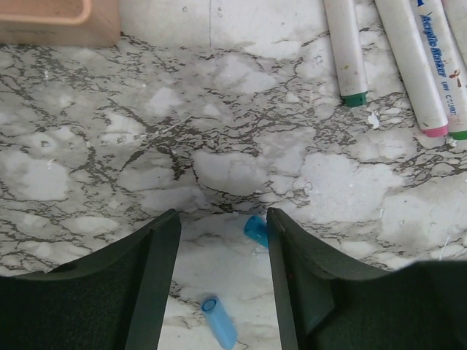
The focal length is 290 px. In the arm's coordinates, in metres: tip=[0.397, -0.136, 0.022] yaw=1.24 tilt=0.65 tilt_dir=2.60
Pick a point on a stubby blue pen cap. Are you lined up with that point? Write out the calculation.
Stubby blue pen cap: pixel (221, 324)
Going straight down, the gripper lands at: (220, 210)
Error right in the picture: about -0.002 m
Error up in the picture: about -0.068 m
Picture right, in the arm's axes = (cos(yaw), sin(yaw)) = (cos(1.24), sin(1.24)) = (0.325, 0.946)
Picture up, in the arm's axes = (-sin(yaw), cos(yaw)) = (-0.946, 0.325)
Move = error right * picture right + error up * picture up = -0.002 * (0.325, 0.946) + (-0.068) * (-0.946, 0.325) = (0.064, -0.024) m
Target = tip + move = (0.397, -0.136) + (0.064, -0.024) = (0.461, -0.160) m
Distance to move = sqrt(0.064^2 + (-0.024)^2) = 0.068 m
Lined up (within 0.02 m)? 0.068 >= 0.02, so no
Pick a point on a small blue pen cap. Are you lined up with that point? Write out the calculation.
Small blue pen cap: pixel (255, 229)
Going straight down, the gripper lands at: (220, 210)
Error right in the picture: about 0.019 m
Error up in the picture: about -0.012 m
Picture right, in the arm's axes = (cos(yaw), sin(yaw)) = (cos(1.24), sin(1.24)) = (0.325, 0.946)
Picture up, in the arm's axes = (-sin(yaw), cos(yaw)) = (-0.946, 0.325)
Move = error right * picture right + error up * picture up = 0.019 * (0.325, 0.946) + (-0.012) * (-0.946, 0.325) = (0.018, 0.014) m
Target = tip + move = (0.397, -0.136) + (0.018, 0.014) = (0.415, -0.122) m
Distance to move = sqrt(0.018^2 + 0.014^2) = 0.023 m
Lined up (within 0.02 m)? 0.023 >= 0.02, so no
